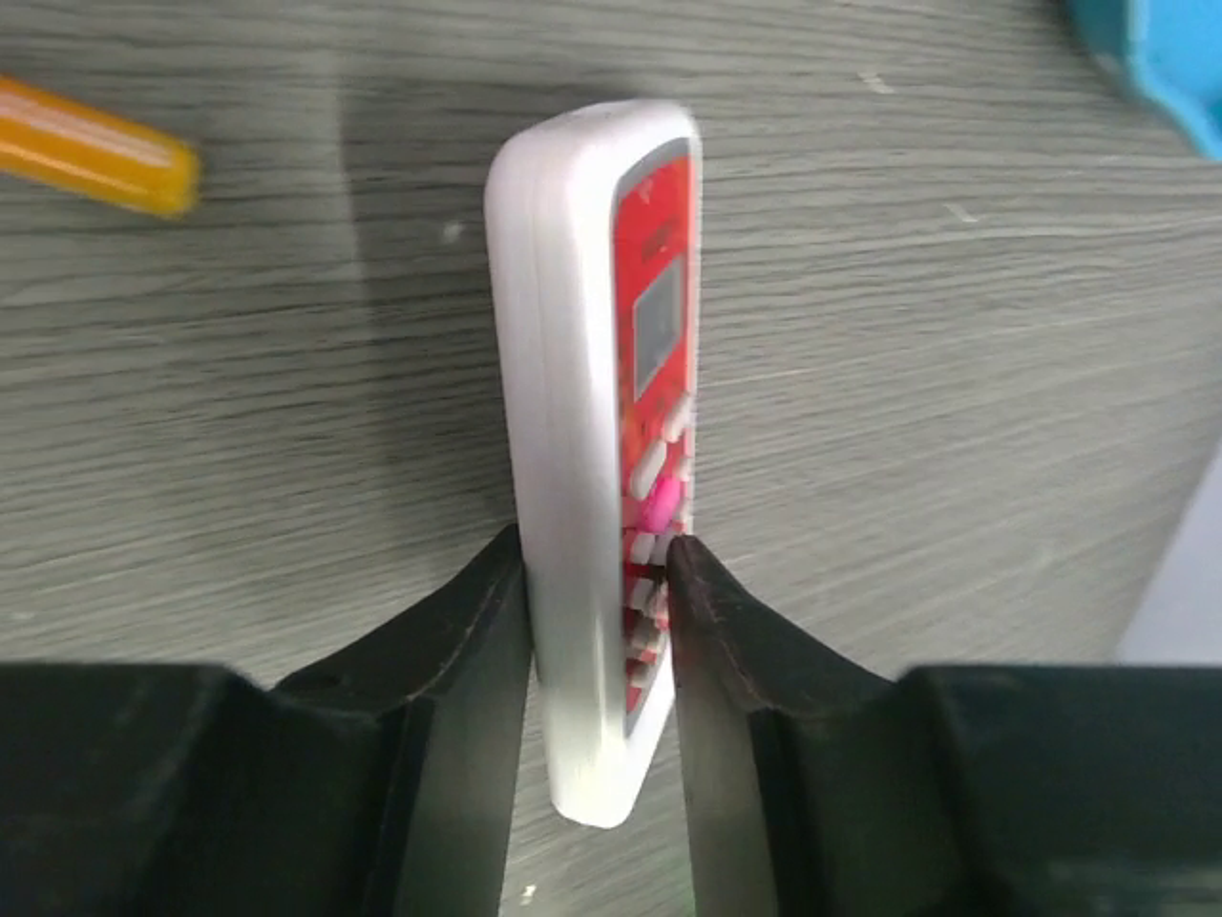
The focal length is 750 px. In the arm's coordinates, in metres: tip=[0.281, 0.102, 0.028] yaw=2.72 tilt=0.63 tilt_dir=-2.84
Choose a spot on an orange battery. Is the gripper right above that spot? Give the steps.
Orange battery: pixel (65, 144)
Spot straight below the gripper: (600, 548)
Gap right in the image: about -0.070 m
Gap up in the image: about 0.077 m
Image right, in the arm's axes = (cos(yaw), sin(yaw)) = (cos(2.72), sin(2.72)) = (-0.912, 0.409)
Image up, in the arm's axes = (-sin(yaw), cos(yaw)) = (-0.409, -0.912)
Move = gap right * image right + gap up * image up = -0.070 * (-0.912, 0.409) + 0.077 * (-0.409, -0.912) = (0.032, -0.099) m
New position = tip + move = (0.281, 0.102) + (0.032, -0.099) = (0.313, 0.003) m
Distance to move = sqrt(0.032^2 + (-0.099)^2) = 0.104 m
Lined up (within 0.02 m)? 0.104 >= 0.02, so no
